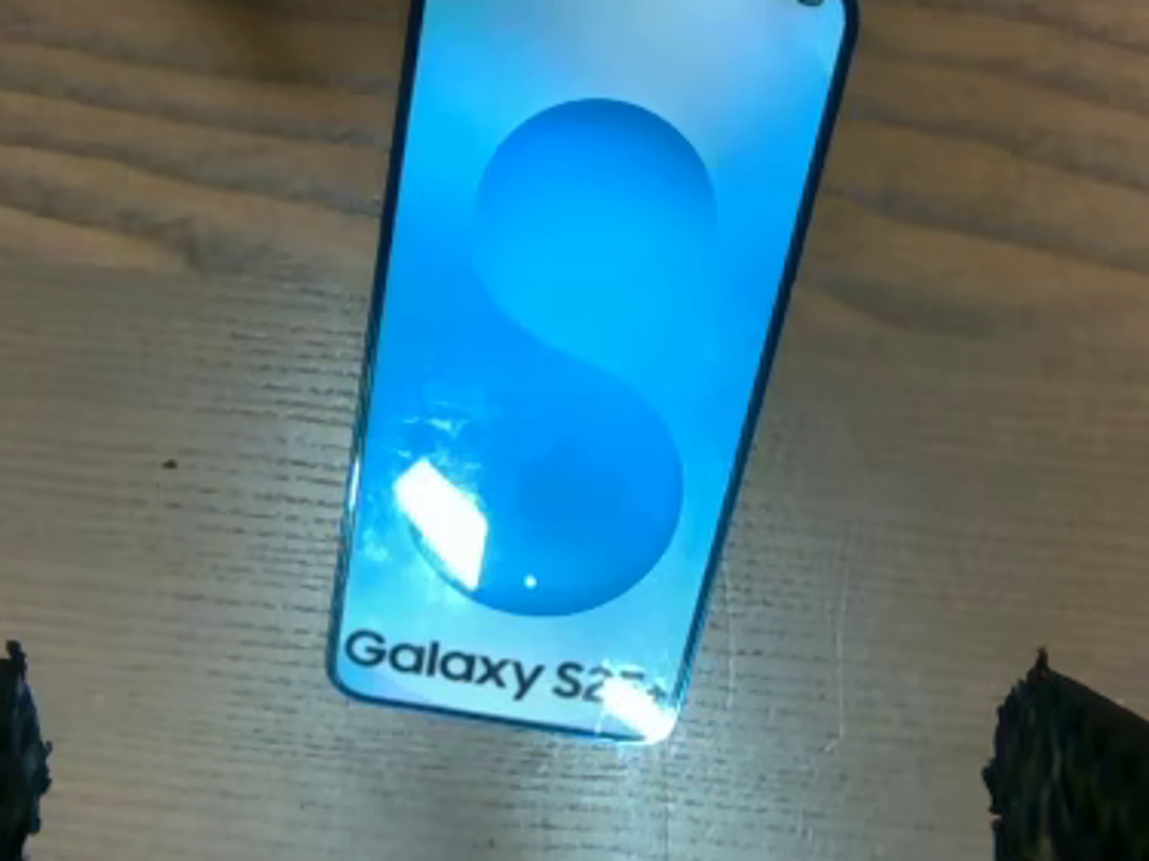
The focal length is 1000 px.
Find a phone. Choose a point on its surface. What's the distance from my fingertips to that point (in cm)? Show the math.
Where the fingertips would meet: at (519, 730), depth ≈ 9.5 cm
Phone: at (626, 59), depth ≈ 16.9 cm
Ahead = object depth - fingertip depth = 16.9 - 9.5 = 7.4 cm
Right of the fingertips ≈ 1.7 cm
Down from the fingertips ≈ -8.8 cm
Total distance = √(ahead² + right² + down²) = √(7.4² + 1.7² + (-8.8)²) = 11.6 cm
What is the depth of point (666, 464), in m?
0.193
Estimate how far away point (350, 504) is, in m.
0.197
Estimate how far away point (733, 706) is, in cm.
22.1
